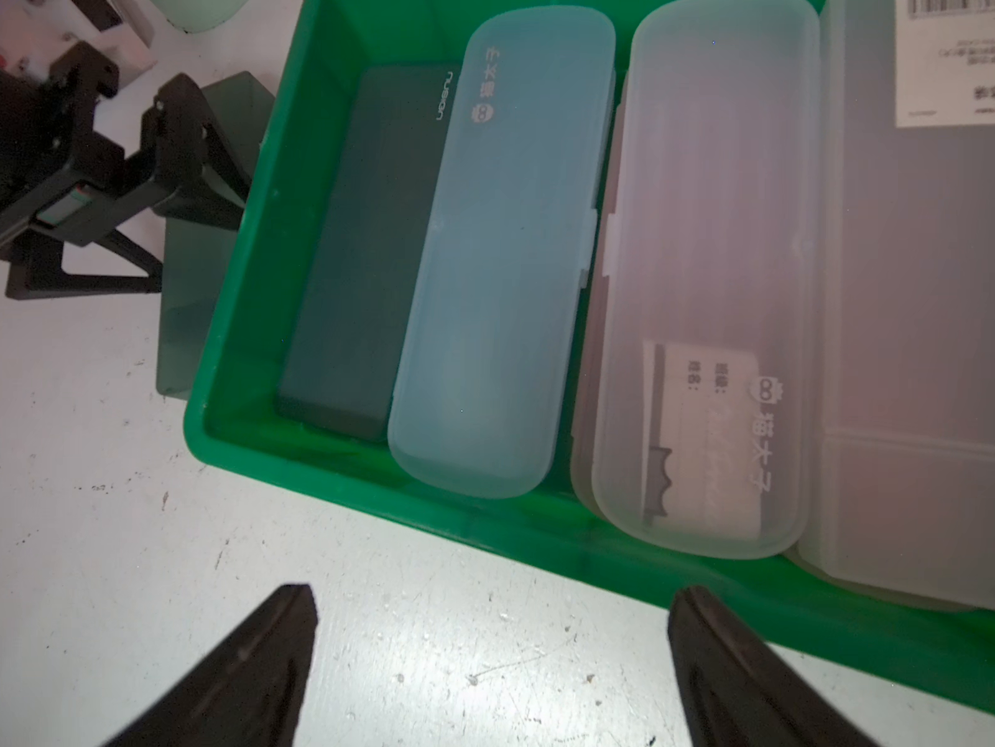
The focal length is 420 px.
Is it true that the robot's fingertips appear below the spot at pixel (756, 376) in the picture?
yes
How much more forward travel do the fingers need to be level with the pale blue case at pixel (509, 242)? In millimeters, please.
138
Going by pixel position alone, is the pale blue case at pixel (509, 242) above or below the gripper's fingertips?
above
